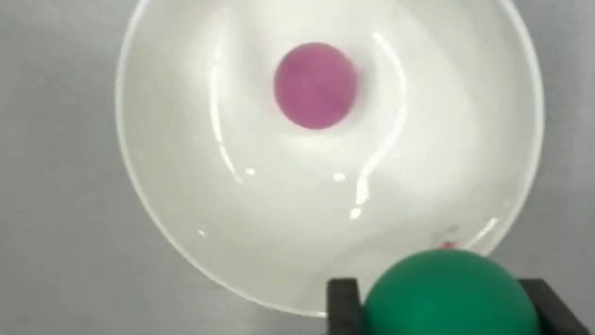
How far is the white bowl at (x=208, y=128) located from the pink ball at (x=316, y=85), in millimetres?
approx. 60 mm
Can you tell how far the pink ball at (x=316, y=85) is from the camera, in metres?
approx. 0.319 m
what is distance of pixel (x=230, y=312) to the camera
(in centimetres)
approx. 41.4 cm
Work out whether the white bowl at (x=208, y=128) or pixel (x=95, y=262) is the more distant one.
pixel (x=95, y=262)
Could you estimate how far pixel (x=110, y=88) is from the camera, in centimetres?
approx. 38.1 cm
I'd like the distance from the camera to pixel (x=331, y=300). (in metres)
approx. 0.150 m
